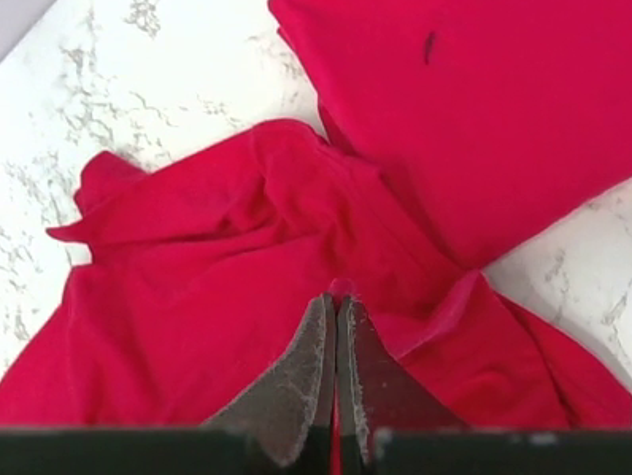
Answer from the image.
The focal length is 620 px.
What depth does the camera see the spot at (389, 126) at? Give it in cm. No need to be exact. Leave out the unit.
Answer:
32
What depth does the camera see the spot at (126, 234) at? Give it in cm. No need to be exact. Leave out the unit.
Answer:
45
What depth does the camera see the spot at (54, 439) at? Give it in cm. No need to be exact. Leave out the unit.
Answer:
4
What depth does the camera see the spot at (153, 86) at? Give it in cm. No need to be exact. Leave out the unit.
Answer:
48
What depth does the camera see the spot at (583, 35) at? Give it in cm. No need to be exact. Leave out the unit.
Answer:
28
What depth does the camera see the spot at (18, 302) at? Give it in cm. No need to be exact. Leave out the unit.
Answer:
52
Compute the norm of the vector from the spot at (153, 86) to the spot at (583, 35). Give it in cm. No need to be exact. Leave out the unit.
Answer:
32
